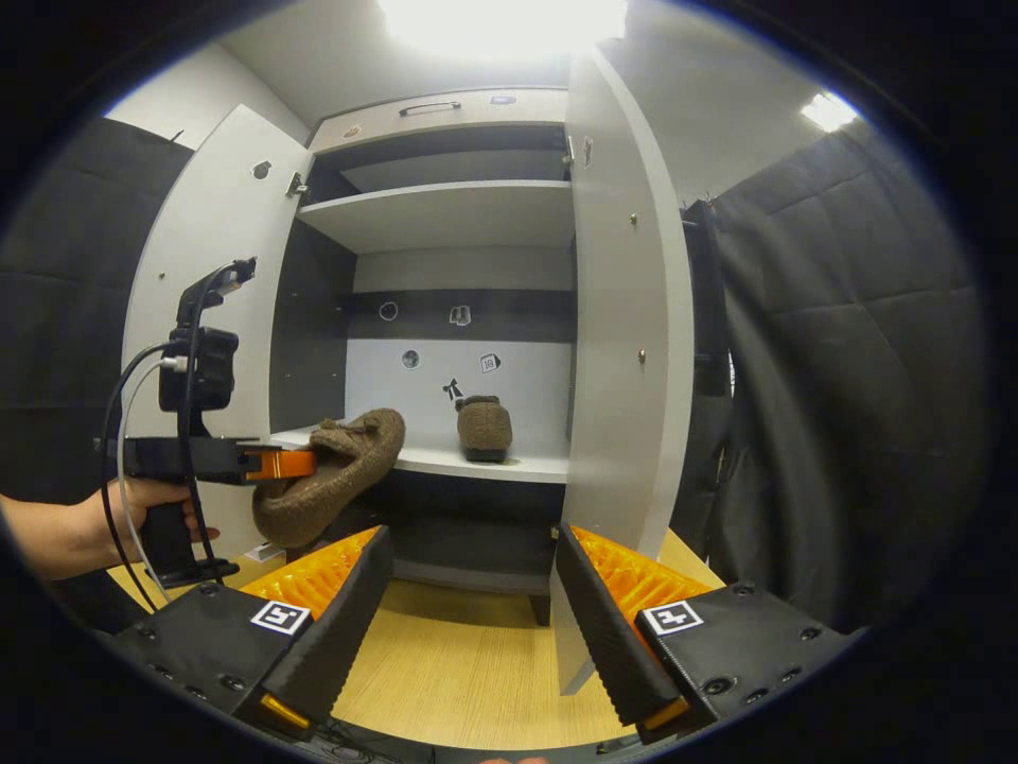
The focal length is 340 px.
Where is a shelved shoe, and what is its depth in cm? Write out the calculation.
Pixel: (483, 428)
Endpoints: (457, 433), (512, 425)
Span in pixels = √((512 - 457)² + (433 - 425)²) = 56 px
Physical span ≈ 7.5 cm
Depth = focal length × physical span / span in pixels = 340 × 7.5 / 56 = 45.5 cm
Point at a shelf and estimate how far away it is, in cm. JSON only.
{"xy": [434, 457], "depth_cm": 44.2}
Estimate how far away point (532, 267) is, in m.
0.664
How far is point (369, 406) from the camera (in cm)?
72.4
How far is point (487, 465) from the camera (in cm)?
41.8
